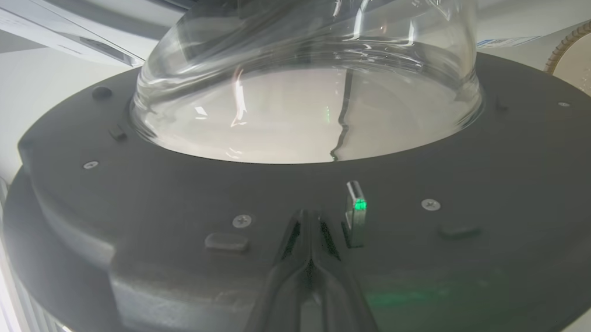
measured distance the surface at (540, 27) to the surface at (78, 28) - 22.6 inches
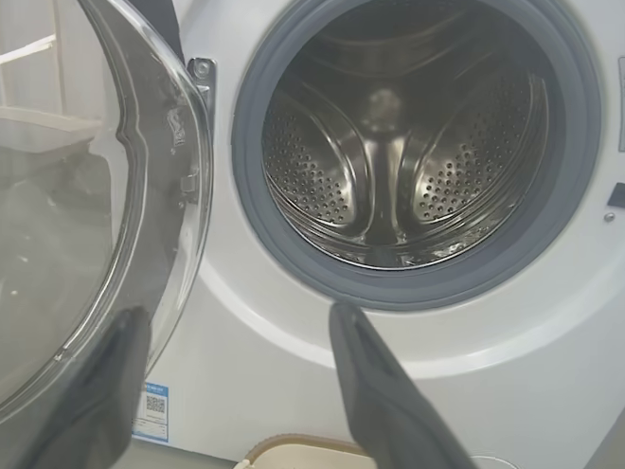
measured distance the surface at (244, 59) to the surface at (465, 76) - 16.9 inches
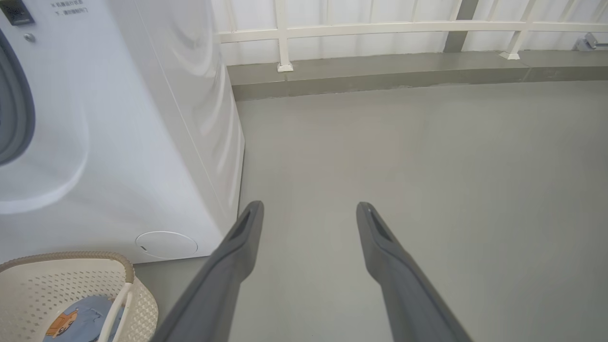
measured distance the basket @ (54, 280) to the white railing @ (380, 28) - 52.9 inches
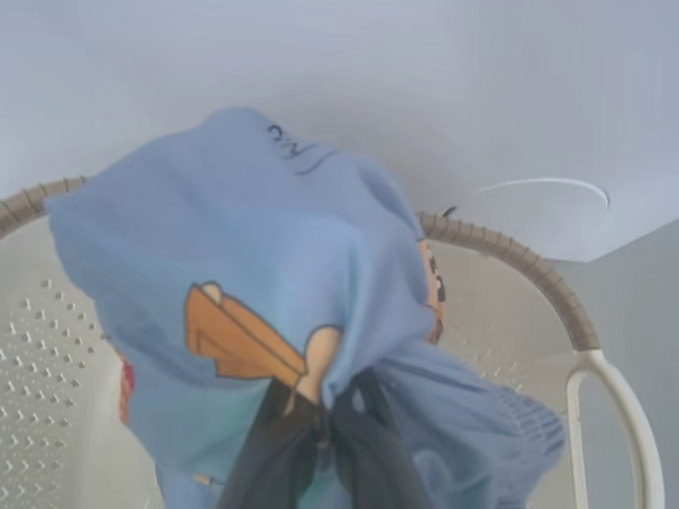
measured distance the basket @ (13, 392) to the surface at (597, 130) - 12.2 inches
